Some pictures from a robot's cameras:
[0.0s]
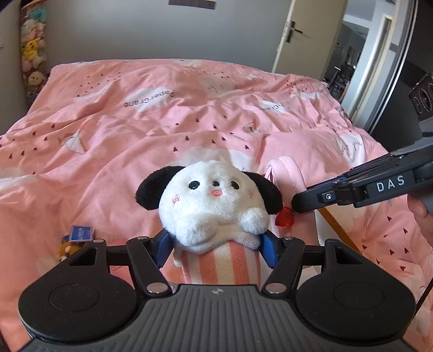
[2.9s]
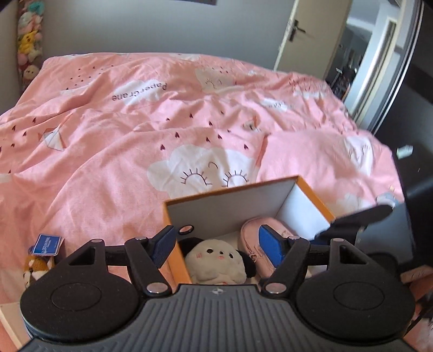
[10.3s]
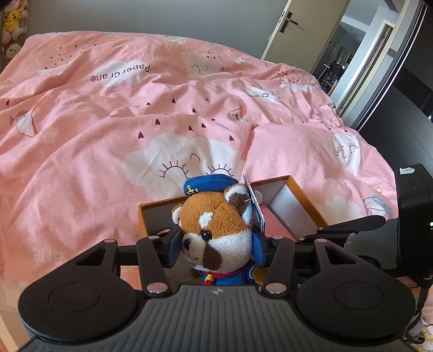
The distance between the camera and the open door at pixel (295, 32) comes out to 153.6 cm.
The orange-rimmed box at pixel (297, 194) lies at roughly 27.6 cm from the camera.
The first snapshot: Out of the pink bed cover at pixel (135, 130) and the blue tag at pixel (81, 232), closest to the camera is the blue tag.
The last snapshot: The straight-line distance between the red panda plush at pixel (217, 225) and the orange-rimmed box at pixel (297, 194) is 19.3 cm.
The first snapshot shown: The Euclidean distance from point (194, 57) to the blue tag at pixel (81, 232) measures 190.5 cm.
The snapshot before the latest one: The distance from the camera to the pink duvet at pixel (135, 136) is 37.8 cm.
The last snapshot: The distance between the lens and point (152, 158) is 32.7 cm.
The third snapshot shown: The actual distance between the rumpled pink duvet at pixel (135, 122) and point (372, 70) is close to 218.9 cm.
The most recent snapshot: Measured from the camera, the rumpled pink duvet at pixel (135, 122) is 34.1 cm away.
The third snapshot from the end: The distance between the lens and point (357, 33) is 326.8 cm.
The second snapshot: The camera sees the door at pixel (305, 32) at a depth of 151.1 cm.
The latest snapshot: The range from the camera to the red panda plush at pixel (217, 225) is 12.2 cm.
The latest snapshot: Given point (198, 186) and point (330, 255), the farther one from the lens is point (198, 186).
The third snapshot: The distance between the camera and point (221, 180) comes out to 13.8 cm.
